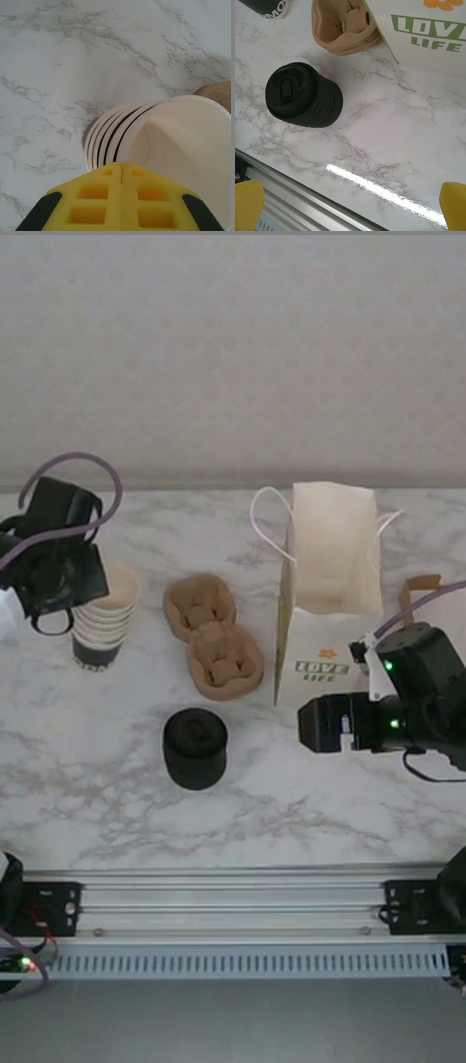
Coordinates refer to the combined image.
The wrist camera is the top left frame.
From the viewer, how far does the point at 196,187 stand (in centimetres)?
13.5

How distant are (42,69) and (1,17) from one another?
10.8 centimetres

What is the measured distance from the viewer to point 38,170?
0.295 m

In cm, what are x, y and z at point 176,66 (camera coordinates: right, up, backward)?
(10.5, 8.4, -31.9)

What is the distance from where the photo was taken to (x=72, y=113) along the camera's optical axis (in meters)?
0.303

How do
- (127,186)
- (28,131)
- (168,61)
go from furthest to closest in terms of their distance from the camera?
(168,61), (28,131), (127,186)

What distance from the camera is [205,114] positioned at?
0.404 feet

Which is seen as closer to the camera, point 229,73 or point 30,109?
point 30,109

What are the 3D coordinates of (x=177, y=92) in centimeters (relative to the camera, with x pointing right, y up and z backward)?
(10.5, 3.9, -31.6)

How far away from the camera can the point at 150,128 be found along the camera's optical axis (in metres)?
0.159

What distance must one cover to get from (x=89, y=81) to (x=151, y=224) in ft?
0.881

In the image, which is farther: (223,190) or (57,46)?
(57,46)

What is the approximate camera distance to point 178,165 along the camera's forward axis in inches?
5.80

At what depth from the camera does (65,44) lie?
309 mm

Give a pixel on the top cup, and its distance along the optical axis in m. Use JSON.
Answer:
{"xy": [193, 154], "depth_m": 0.141}

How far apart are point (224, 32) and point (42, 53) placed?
0.319 m

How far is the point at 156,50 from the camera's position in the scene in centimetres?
31.8

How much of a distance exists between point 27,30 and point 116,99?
183mm
